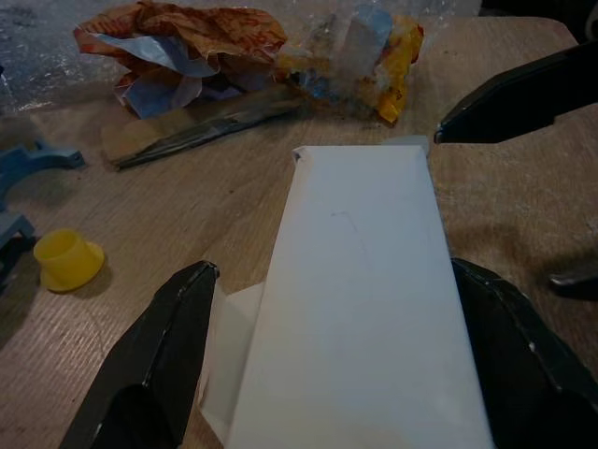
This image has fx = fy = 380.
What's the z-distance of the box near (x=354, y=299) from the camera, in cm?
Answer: about 8.4 cm
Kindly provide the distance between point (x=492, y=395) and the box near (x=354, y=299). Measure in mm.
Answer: about 34 mm
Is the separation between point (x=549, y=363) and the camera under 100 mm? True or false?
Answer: true
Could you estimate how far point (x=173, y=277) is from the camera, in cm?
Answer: about 9.5 cm
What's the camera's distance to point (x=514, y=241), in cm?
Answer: about 18.4 cm
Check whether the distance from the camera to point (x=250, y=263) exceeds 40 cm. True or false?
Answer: false
